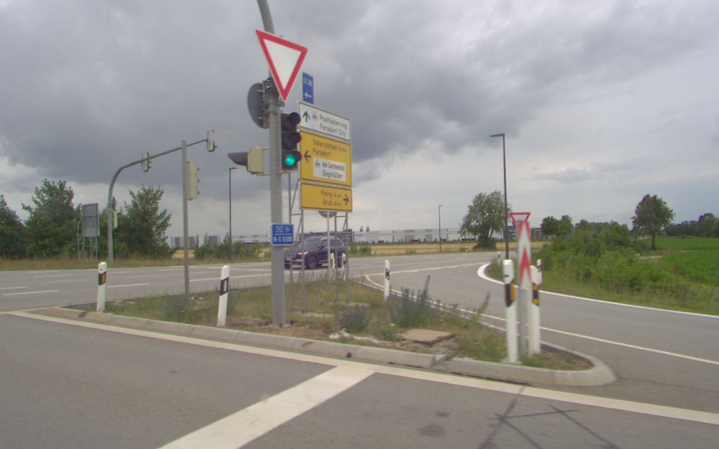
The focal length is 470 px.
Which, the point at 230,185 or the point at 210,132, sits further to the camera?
the point at 230,185

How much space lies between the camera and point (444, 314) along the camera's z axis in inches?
355

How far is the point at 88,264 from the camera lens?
2582cm

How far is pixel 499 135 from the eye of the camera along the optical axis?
24864 mm

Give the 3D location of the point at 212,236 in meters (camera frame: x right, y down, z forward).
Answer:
(-12.82, 1.01, 40.08)

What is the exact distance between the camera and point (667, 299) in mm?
14064

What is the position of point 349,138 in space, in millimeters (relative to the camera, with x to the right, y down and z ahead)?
(-270, -2097, 11854)

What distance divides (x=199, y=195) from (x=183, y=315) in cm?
460

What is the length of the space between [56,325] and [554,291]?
14771 mm

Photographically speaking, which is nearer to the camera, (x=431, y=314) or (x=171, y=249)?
(x=431, y=314)

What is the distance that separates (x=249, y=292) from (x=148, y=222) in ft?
92.6

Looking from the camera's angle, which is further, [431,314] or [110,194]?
[110,194]

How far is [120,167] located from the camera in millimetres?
26607

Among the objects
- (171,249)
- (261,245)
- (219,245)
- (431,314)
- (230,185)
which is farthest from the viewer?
(261,245)

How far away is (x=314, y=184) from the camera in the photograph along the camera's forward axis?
10553 millimetres

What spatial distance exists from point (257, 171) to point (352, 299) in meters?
4.65

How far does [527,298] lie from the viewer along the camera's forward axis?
5.47m

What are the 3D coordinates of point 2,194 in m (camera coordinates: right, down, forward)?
(-28.14, -2.29, 35.48)

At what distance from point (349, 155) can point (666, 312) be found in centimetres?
840

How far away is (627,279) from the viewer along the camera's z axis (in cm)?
1680

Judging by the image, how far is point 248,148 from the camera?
7.53m

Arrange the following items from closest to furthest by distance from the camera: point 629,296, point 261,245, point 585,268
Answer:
point 629,296
point 585,268
point 261,245

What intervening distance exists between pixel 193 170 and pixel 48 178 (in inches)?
1316
